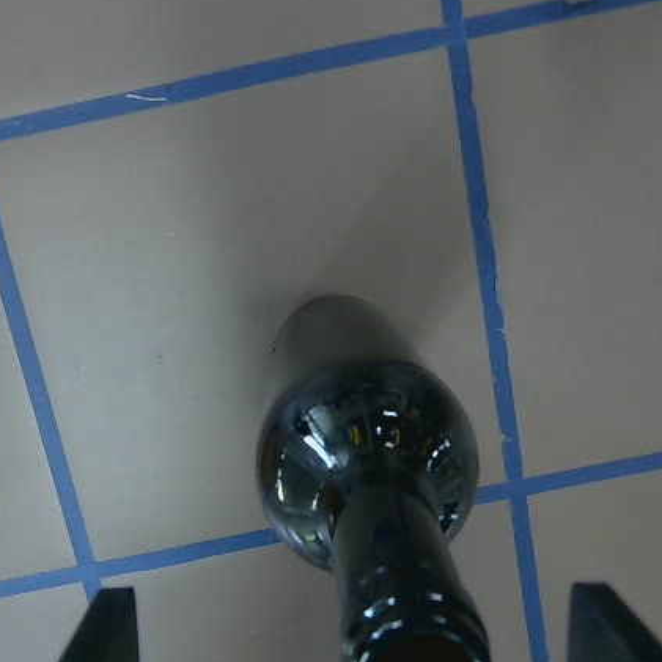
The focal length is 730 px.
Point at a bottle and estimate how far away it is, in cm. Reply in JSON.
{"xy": [367, 463], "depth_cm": 20.9}
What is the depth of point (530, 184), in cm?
36.4
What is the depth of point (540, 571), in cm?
41.1
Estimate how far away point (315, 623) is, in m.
0.417
